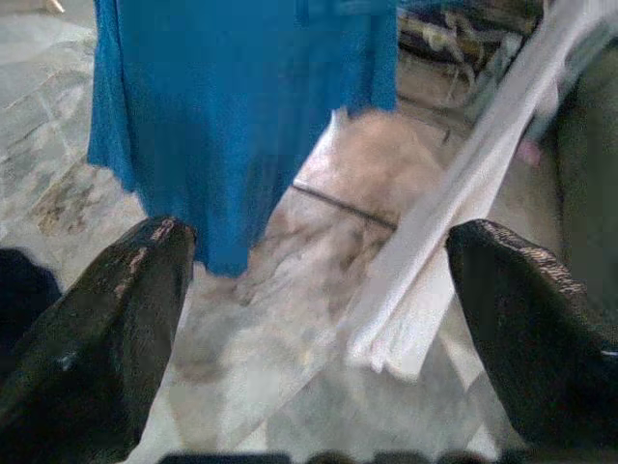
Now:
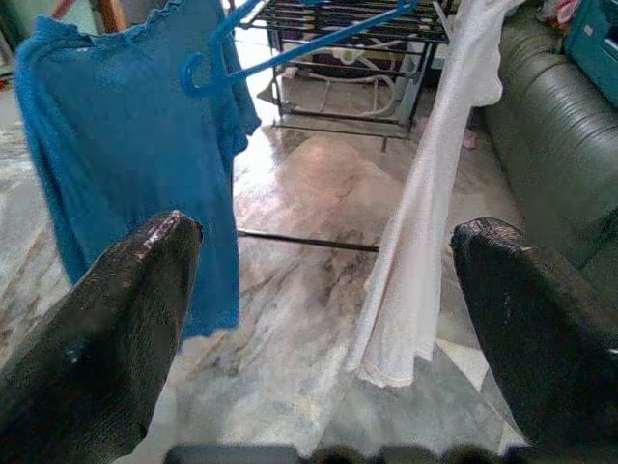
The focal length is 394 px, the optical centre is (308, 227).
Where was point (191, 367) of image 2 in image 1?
[208, 288]
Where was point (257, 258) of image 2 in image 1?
[294, 208]
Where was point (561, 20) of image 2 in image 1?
out of view
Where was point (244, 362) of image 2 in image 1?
[257, 297]
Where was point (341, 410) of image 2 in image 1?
[333, 364]
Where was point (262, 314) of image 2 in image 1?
[284, 261]
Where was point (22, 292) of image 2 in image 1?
[80, 178]
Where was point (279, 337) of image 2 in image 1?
[295, 285]
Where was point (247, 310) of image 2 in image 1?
[271, 254]
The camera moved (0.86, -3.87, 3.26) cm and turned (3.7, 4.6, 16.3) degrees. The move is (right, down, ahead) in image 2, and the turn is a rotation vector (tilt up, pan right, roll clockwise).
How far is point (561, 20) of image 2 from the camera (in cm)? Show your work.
In image 1: out of view, so can't triangulate
Estimated depth ≈ 122.7 cm
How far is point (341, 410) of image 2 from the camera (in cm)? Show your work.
In image 1: (333, 364)
Lens distortion: small
Corrected for the turn = (333, 364) rotated by (-3.7, -4.6, -16.3) degrees = (344, 384)
Disparity in y = 384 - 410 = -26 px
Pixels from centre = 384 - 227 = 157 px
Depth = (focal length * move down - pixels from centre * move ahead) / disparity = (394 * (-3.87) - 157 * 3.26) / (-26) = (-1524.78 - 511.82) / (-26) = -2036.6 / (-26) = 78.3 cm
